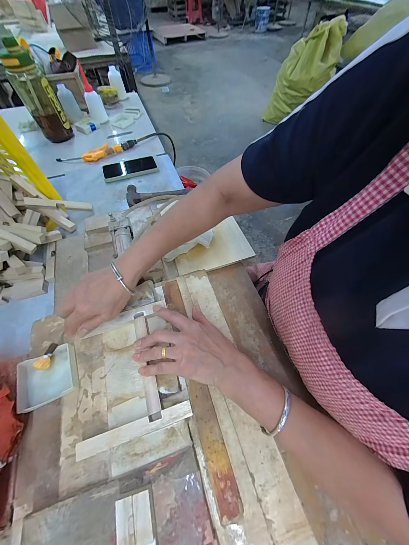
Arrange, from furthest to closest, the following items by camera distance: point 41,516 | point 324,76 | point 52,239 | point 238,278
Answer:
1. point 324,76
2. point 52,239
3. point 238,278
4. point 41,516

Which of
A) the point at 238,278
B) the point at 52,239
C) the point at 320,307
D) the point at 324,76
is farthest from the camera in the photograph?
the point at 324,76

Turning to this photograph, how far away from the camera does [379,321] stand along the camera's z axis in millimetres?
158

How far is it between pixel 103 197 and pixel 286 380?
2.094 ft

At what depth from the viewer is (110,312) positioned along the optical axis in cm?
29.7

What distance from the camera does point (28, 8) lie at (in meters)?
1.597

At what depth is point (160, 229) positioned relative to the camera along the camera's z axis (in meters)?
0.293

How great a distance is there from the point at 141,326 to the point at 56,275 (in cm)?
26.0

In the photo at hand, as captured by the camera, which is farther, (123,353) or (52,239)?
(52,239)

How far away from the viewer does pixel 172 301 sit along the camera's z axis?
359 mm

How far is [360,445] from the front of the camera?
0.664ft

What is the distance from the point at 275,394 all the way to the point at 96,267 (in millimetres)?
398

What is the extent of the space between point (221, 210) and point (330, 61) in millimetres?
2349

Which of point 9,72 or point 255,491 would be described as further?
point 9,72

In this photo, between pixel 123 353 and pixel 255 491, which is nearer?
pixel 255 491

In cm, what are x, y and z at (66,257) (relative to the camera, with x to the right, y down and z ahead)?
(-31.6, -3.5, 46.5)

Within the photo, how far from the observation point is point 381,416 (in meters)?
0.169

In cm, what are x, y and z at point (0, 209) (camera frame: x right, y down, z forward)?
(-46.5, -14.4, 46.2)

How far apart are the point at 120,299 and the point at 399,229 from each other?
1.038 feet

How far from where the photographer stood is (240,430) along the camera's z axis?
28.1cm

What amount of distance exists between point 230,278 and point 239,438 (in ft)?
0.866

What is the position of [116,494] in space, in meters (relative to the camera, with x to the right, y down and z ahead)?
(-0.102, 0.258, 0.236)

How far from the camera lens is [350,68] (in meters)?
0.168
